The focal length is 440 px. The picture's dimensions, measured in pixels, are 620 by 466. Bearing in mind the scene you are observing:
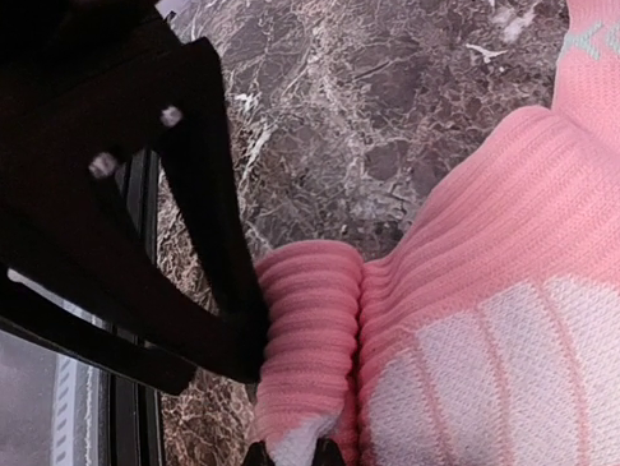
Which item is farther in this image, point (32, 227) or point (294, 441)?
point (294, 441)

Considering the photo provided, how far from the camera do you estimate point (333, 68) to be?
0.188 m

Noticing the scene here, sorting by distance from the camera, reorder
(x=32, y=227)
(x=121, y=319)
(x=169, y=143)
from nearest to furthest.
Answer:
1. (x=32, y=227)
2. (x=121, y=319)
3. (x=169, y=143)

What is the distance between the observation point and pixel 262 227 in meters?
0.171

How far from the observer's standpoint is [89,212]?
6.2cm

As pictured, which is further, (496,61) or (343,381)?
(496,61)

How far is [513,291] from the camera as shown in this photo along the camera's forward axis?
80mm

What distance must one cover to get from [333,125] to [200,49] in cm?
8.7

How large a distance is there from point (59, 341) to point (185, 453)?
2.97 inches

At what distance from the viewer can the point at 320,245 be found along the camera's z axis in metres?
0.110

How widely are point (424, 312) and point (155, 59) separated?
2.99 inches

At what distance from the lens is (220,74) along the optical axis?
0.312ft

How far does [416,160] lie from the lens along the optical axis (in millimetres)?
132

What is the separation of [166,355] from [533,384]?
0.096 m

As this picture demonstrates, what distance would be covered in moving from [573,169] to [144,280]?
85mm

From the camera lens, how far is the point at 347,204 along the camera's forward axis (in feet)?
0.472

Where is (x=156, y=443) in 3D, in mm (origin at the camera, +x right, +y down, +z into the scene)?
(-62, 86, 157)

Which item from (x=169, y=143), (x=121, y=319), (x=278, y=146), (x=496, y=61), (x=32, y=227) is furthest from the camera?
(x=278, y=146)

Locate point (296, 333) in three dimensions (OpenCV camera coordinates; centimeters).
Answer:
(-0.3, 2.3, 9.7)

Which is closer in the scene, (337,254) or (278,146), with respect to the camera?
(337,254)

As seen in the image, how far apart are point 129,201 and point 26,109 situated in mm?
257

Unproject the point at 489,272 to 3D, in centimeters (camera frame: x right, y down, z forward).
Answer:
(3.7, 0.8, 8.5)

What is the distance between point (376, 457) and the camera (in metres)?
0.083
